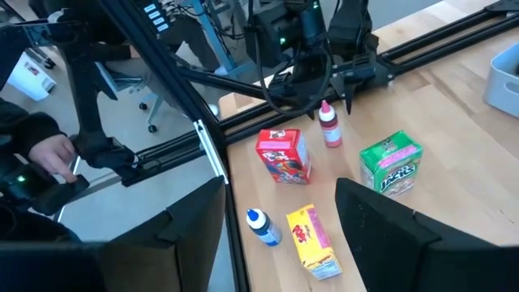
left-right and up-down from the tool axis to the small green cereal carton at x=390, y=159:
right 0.169 m, down 0.089 m
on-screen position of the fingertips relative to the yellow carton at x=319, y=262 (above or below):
above
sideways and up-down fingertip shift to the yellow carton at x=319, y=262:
right 0.066 m, down 0.197 m
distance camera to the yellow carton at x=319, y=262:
0.327 m
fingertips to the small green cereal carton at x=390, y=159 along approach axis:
0.231 m
